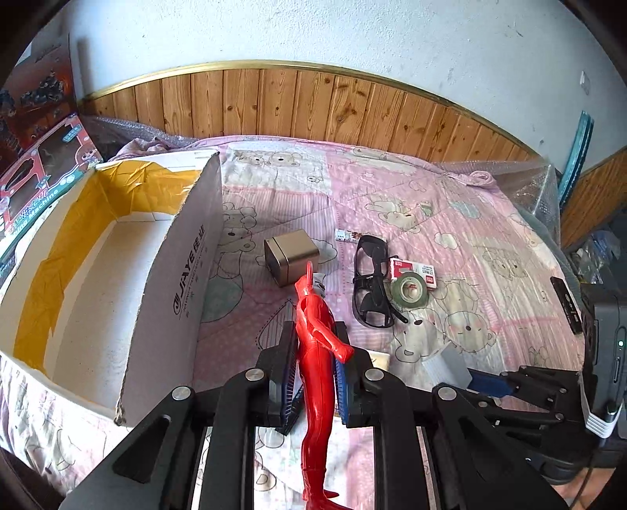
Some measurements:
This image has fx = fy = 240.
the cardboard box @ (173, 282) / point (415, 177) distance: 607 mm
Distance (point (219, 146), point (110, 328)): 505 mm
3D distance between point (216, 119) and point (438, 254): 613 mm
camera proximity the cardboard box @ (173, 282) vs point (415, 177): The cardboard box @ (173, 282)
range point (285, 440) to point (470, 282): 359 mm
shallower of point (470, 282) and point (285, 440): Point (285, 440)
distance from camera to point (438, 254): 378 mm
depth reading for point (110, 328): 210 mm
